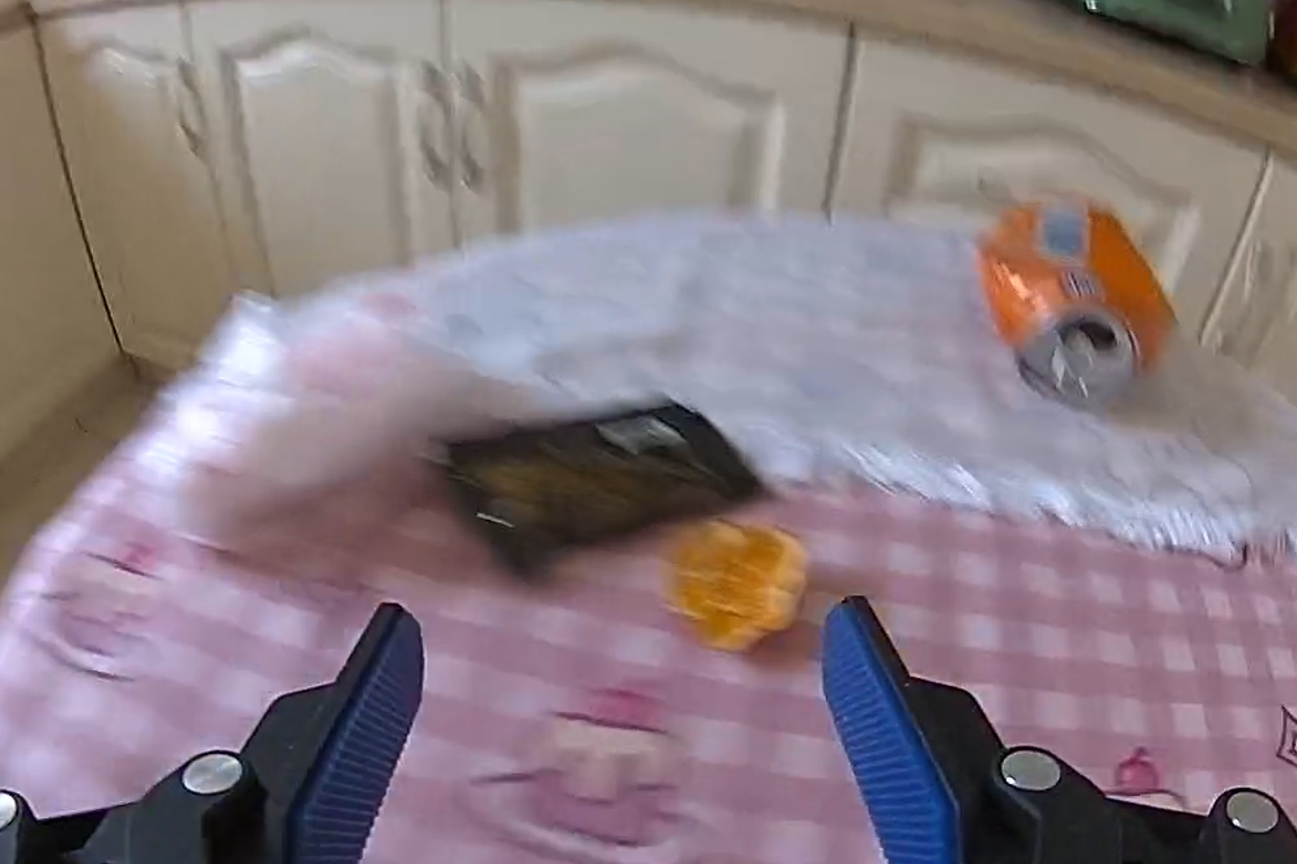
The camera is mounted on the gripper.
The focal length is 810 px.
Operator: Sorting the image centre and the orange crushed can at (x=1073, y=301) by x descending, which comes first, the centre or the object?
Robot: The object
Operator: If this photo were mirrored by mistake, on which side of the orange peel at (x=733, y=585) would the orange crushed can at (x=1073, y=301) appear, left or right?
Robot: Left
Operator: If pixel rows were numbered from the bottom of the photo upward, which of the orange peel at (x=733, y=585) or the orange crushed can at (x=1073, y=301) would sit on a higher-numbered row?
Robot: The orange crushed can
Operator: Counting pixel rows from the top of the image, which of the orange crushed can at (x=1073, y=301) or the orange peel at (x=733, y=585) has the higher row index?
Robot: The orange peel
